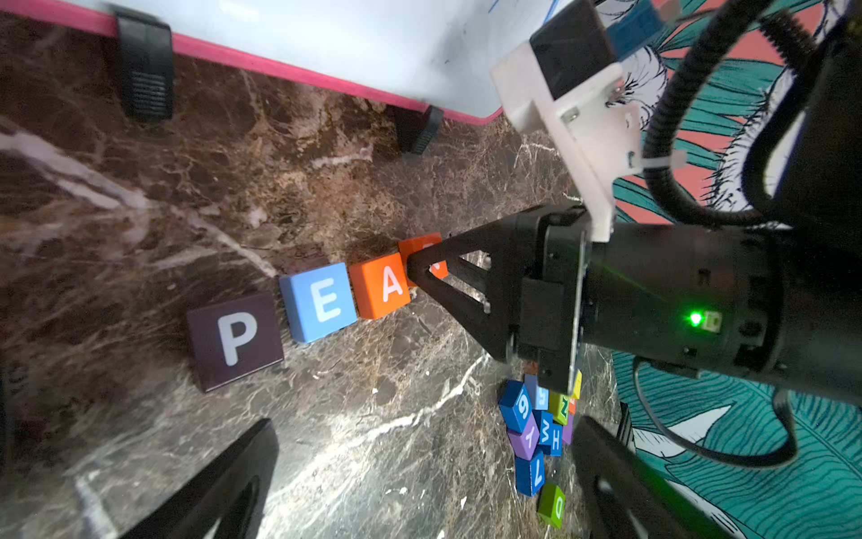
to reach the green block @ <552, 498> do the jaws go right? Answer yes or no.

Yes.

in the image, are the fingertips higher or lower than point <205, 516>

In the image, the fingertips appear higher than point <205, 516>.

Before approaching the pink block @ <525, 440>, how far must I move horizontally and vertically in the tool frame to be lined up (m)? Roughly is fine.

To line the gripper up with the pink block @ <525, 440> in its own frame, it should move 0.09 m right and 0.17 m down.

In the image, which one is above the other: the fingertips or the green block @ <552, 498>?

The fingertips appear above the green block @ <552, 498> in the image.

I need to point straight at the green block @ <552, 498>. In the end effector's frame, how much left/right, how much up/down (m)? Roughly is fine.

In the gripper's own frame, pointing the fingers straight at the green block @ <552, 498> calls for a shift of 0.13 m right and 0.26 m down.

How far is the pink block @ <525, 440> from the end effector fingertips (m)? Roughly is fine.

Straight-line range from the fingertips to the pink block @ <525, 440>: 0.23 m.

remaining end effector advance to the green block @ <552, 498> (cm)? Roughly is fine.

In the gripper's forward direction, the gap from the tips to the green block @ <552, 498> measures 11 cm.

